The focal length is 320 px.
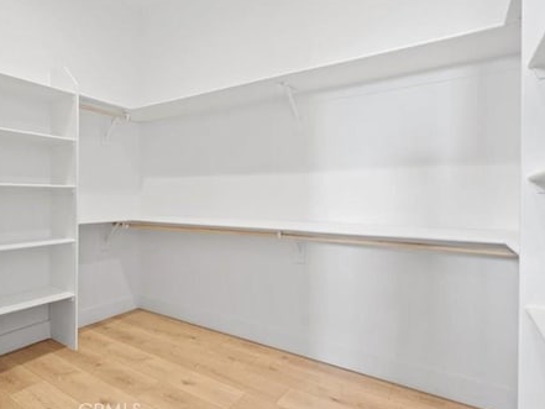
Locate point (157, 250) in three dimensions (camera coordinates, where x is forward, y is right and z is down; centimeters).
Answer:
(264, -97, 38)

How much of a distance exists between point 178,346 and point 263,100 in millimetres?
1711

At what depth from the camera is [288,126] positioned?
2.09 metres

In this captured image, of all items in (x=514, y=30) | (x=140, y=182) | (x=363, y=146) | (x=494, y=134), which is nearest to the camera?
(x=514, y=30)

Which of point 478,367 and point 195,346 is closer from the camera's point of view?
point 478,367

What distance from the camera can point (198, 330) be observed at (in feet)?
7.64

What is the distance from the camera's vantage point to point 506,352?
60.8 inches

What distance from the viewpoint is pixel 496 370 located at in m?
1.56

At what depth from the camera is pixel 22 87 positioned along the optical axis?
5.95 ft

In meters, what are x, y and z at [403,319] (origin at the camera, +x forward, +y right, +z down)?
(1.75, 0.67, 0.60)

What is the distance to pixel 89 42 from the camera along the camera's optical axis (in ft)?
7.80

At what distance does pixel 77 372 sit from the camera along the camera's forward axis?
5.70ft

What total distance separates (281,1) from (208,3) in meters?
0.67

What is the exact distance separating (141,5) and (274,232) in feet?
7.69

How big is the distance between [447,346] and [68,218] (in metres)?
2.31

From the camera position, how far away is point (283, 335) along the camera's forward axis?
2.08 meters

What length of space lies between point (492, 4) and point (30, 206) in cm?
284

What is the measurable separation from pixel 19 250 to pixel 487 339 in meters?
2.67

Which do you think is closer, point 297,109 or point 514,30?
point 514,30

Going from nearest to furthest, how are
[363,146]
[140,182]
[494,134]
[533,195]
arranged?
[533,195] → [494,134] → [363,146] → [140,182]

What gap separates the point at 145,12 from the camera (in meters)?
2.75

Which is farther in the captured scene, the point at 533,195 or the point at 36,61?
the point at 36,61

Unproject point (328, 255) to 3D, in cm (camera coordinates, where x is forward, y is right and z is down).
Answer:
(194, 32, 30)
